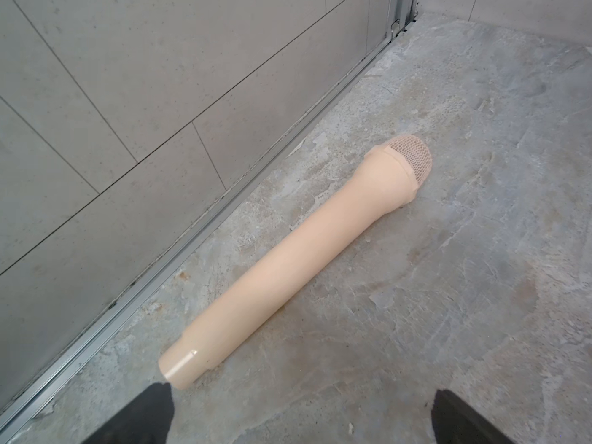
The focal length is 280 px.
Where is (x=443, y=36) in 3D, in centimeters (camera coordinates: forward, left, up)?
(36.5, -18.9, 22.1)

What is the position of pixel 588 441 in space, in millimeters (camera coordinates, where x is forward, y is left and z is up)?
(141, -158, -109)

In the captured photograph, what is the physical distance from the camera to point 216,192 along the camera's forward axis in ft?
1.056

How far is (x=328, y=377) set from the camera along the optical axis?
17.5 centimetres

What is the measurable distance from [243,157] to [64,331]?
22.6cm

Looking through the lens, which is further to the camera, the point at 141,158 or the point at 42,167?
the point at 141,158

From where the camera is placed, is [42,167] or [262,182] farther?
[262,182]

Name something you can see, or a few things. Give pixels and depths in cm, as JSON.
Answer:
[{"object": "beige microphone-shaped rod", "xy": [297, 255], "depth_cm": 18.9}]

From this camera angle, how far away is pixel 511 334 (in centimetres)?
17.3

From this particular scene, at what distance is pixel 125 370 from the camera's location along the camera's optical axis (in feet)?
0.640

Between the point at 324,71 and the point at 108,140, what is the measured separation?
0.272 m

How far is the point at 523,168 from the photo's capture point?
9.47 inches

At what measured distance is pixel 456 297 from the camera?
190 millimetres

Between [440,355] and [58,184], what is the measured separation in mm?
283

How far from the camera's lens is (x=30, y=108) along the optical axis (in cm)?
18.2

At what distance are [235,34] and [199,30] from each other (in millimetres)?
37

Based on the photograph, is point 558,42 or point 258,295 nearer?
point 258,295

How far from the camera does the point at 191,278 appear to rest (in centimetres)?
22.6
